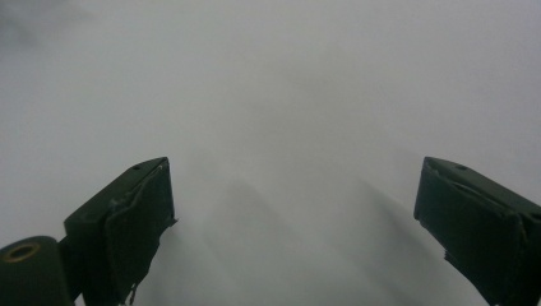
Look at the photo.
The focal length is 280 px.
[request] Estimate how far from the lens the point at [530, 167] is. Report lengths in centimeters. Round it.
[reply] 12cm
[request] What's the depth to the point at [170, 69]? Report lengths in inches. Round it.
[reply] 6in
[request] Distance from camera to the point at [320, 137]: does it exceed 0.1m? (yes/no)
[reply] yes
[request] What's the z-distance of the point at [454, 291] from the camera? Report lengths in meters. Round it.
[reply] 0.10m
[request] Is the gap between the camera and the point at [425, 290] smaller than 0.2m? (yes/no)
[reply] yes
